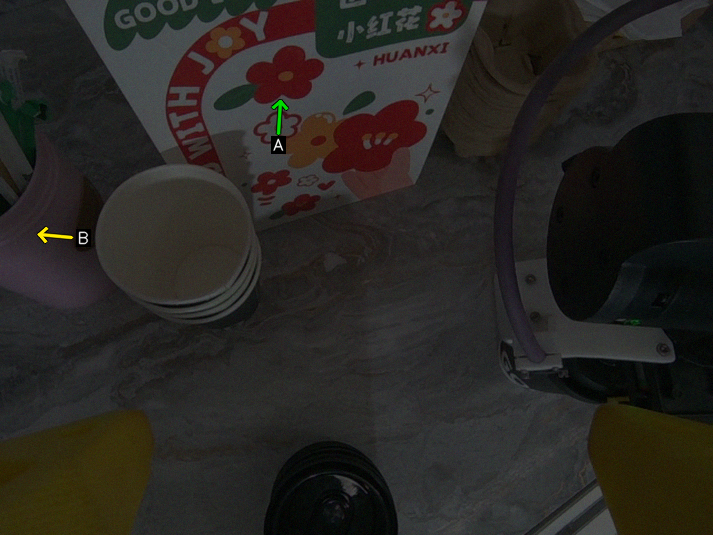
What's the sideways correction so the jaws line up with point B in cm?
left by 21.2
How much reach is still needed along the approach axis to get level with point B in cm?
19.1
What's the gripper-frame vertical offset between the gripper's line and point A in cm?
up by 4.8
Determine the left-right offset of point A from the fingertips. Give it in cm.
left by 5.5
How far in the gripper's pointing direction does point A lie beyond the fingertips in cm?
22.4
